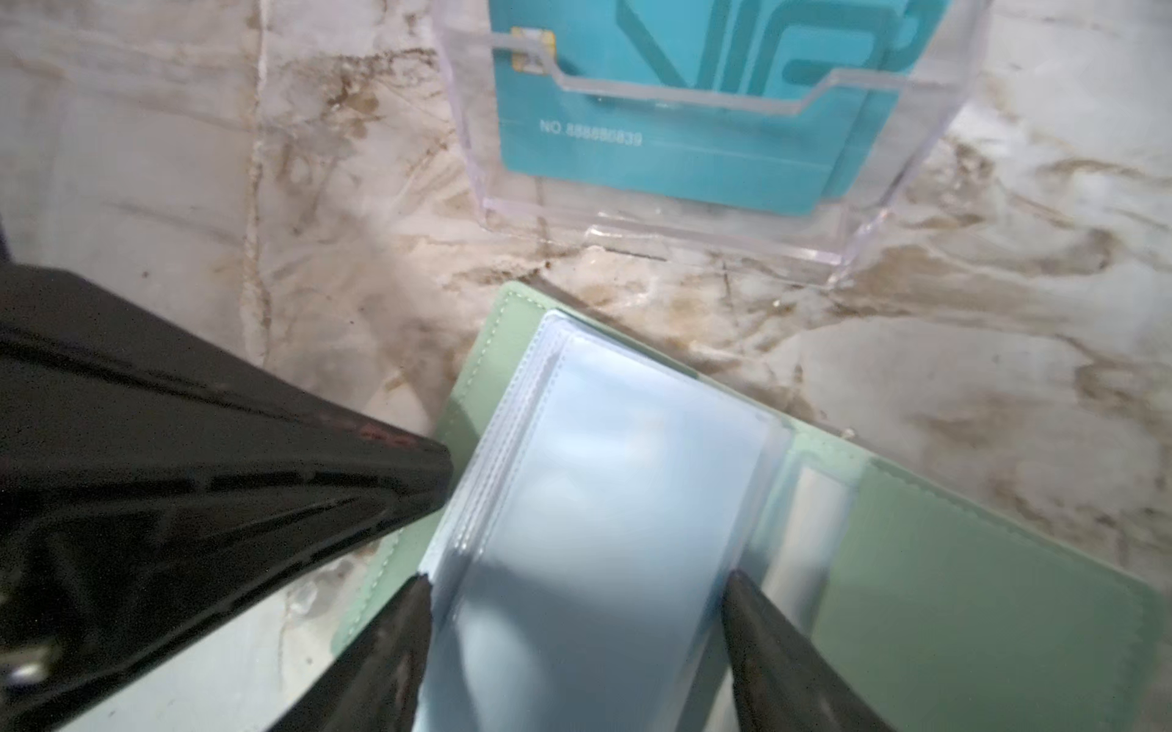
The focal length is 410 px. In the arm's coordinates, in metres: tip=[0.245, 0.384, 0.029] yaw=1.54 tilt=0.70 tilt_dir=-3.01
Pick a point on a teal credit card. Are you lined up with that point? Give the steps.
Teal credit card: pixel (738, 47)
Going straight down, the gripper lands at: (576, 588)
Gap right in the picture ~ 0.040 m
Gap up in the picture ~ 0.109 m
Picture right, in the arm's axes = (cos(yaw), sin(yaw)) = (cos(1.54), sin(1.54)) = (0.031, 1.000)
Picture up, in the arm's axes = (-sin(yaw), cos(yaw)) = (-1.000, 0.031)
Move = gap right * picture right + gap up * picture up = 0.040 * (0.031, 1.000) + 0.109 * (-1.000, 0.031) = (-0.108, 0.043) m
Target = tip + move = (0.245, 0.384) + (-0.108, 0.043) = (0.137, 0.427) m
Length of the move = sqrt((-0.108)**2 + 0.043**2) = 0.116 m
Lined up (within 0.02 m)? 0.116 >= 0.02, so no
